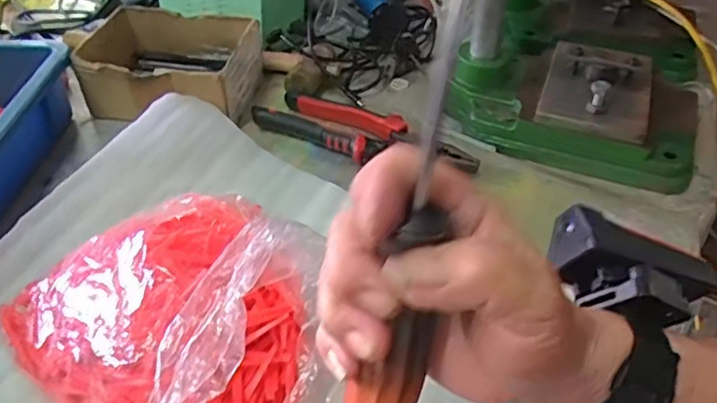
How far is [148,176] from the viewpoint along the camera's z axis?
1.704 feet

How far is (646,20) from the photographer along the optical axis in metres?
0.72

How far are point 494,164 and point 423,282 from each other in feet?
1.35

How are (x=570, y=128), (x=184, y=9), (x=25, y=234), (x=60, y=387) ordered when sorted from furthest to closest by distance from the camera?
(x=184, y=9)
(x=570, y=128)
(x=25, y=234)
(x=60, y=387)

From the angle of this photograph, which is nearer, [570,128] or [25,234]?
[25,234]

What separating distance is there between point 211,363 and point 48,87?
1.270 feet

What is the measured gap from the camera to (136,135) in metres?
0.52

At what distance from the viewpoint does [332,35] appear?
0.75 m

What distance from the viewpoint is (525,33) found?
2.489 feet

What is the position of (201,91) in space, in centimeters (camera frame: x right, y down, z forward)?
(-15.1, -10.6, 58.6)

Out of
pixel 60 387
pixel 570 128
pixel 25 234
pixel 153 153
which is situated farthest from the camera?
pixel 570 128

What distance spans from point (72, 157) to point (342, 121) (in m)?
0.27

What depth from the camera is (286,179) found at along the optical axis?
0.56 meters

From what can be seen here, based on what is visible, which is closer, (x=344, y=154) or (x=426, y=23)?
(x=344, y=154)

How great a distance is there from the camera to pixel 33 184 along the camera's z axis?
1.828 feet

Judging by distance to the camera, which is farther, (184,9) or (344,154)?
(184,9)

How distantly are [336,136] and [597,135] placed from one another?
9.71 inches

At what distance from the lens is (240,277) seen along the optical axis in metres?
0.33

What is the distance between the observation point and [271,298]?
0.41m

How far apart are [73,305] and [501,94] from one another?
0.45 metres

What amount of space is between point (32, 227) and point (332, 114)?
11.57 inches

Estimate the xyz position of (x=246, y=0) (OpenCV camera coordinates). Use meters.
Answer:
(-0.125, -0.225, 0.682)

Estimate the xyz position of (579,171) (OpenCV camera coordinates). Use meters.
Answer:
(0.216, -0.029, 0.594)
